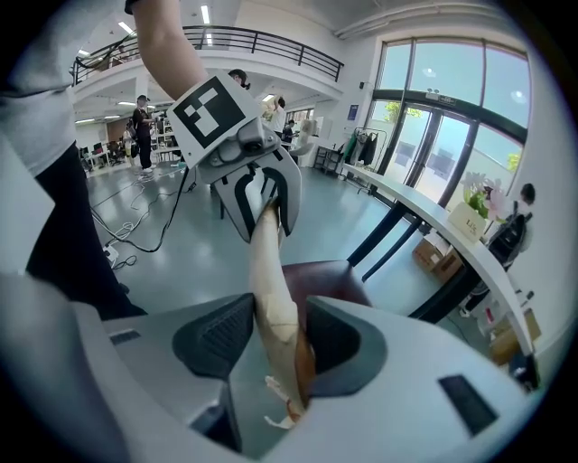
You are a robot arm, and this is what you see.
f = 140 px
The spot at (312, 253) appears at a camera distance of 1.154 meters.
Of the pair the spot at (224, 136) and the spot at (283, 247), the one farther out is the spot at (283, 247).
From where the picture was taken, the spot at (239, 146) is about 0.117 meters away.
The 3D distance between the spot at (329, 212) and the spot at (224, 136) comes to 1.909 meters.
The estimated depth of the spot at (190, 138) from the camera is 0.097 meters.
The spot at (239, 146) lies at a distance from the spot at (283, 247) of about 1.062 meters.
The camera depth at the spot at (284, 190) is 0.164 meters.
